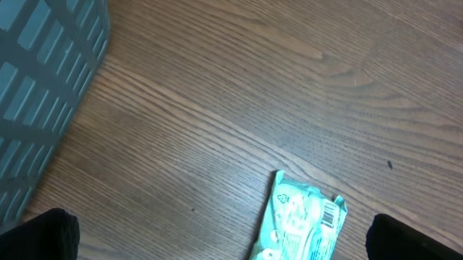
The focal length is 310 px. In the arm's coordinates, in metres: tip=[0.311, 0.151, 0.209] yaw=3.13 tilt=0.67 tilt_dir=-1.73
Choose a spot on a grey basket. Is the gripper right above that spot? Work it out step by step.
Grey basket: at (13, 25)
Going straight down, the gripper lands at: (191, 196)
Offset right in the image ≈ -0.092 m
Offset up in the image ≈ 0.084 m
Image right, in the arm's axes = (cos(yaw), sin(yaw)) = (cos(3.13), sin(3.13)) = (-1.000, 0.012)
Image up, in the arm's axes = (-sin(yaw), cos(yaw)) = (-0.012, -1.000)
Move = offset right × image right + offset up × image up = -0.092 × (-1.000, 0.012) + 0.084 × (-0.012, -1.000) = (0.091, -0.085) m
Target = tip + move = (0.311, 0.151) + (0.091, -0.085) = (0.402, 0.066) m
Distance to move = √(0.091² + (-0.085)²) = 0.125 m
Lined up (within 0.02 m)? 0.125 ≥ 0.02, so no
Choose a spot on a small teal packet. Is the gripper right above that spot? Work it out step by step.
Small teal packet: at (303, 222)
Going straight down, the gripper lands at: (191, 196)
Offset right in the image ≈ 0.106 m
Offset up in the image ≈ -0.023 m
Image right, in the arm's axes = (cos(yaw), sin(yaw)) = (cos(3.13), sin(3.13)) = (-1.000, 0.012)
Image up, in the arm's axes = (-sin(yaw), cos(yaw)) = (-0.012, -1.000)
Move = offset right × image right + offset up × image up = 0.106 × (-1.000, 0.012) + (-0.023) × (-0.012, -1.000) = (-0.106, 0.024) m
Target = tip + move = (0.311, 0.151) + (-0.106, 0.024) = (0.205, 0.175) m
Distance to move = √((-0.106)² + 0.024²) = 0.109 m
Lined up (within 0.02 m)? 0.109 ≥ 0.02, so no
